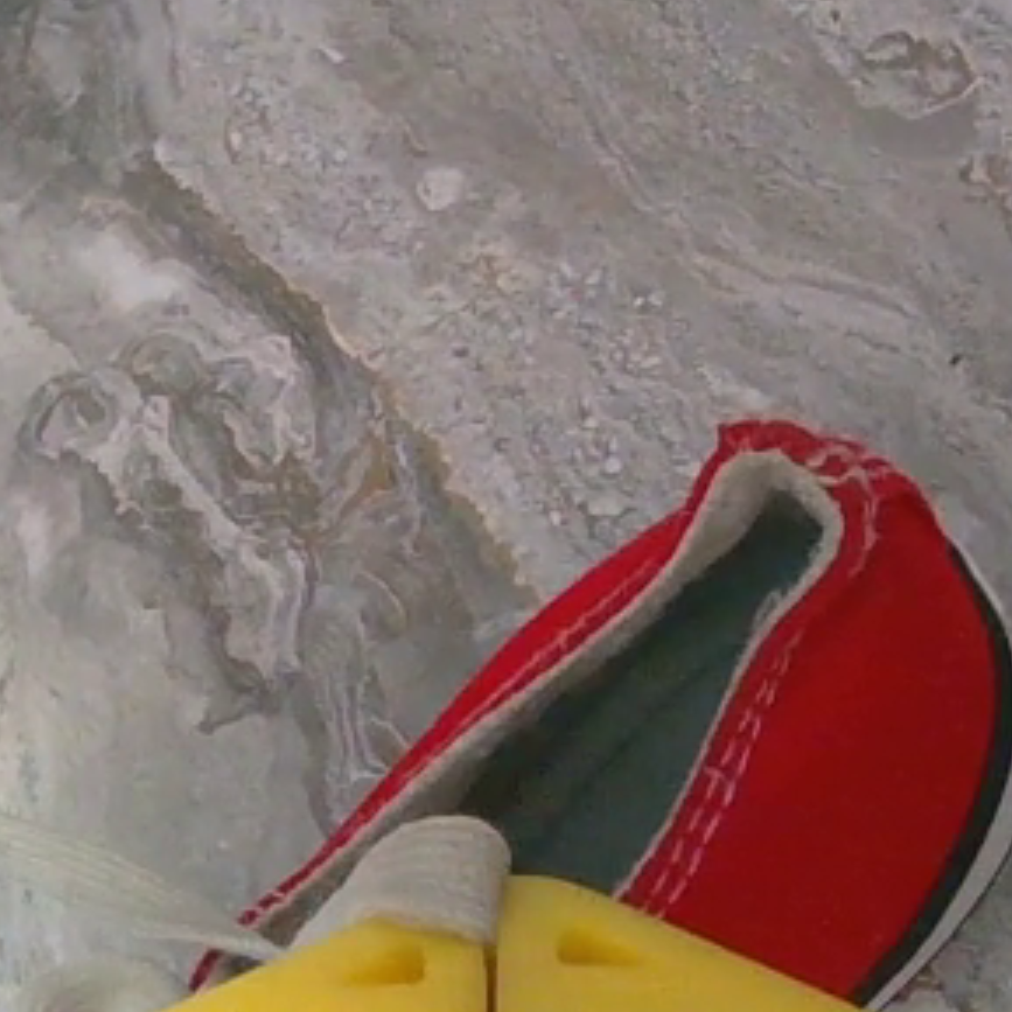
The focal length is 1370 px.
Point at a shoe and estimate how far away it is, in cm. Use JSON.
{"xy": [838, 705], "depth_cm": 14.9}
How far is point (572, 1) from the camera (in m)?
0.283
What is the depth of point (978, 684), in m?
0.160
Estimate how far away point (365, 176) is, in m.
0.291
